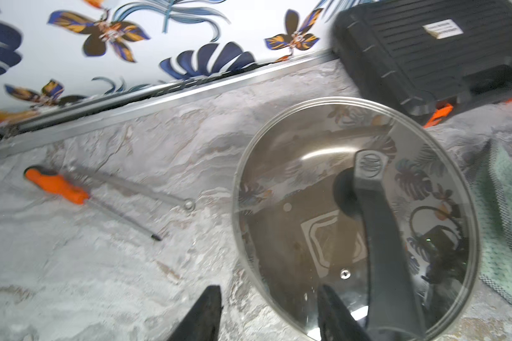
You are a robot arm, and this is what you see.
Operator question: how far should I jog the arm left/right and up/down to center on the black handle seen at (394, 308)? Tell me briefly.
Roughly 9.1 cm right and 6.0 cm down.

does the gripper need to shift left to line up with the cloth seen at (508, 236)
Reply YES or NO.
NO

Robot, how far forward along the gripper's pointing direction is the cloth from your fingertips? Tell me briefly.
18.9 cm forward.

How far forward must the end effector still travel before its fingertips draw even with the black handle seen at (394, 308)? Tell me briefly.
3.4 cm from the fingertips.

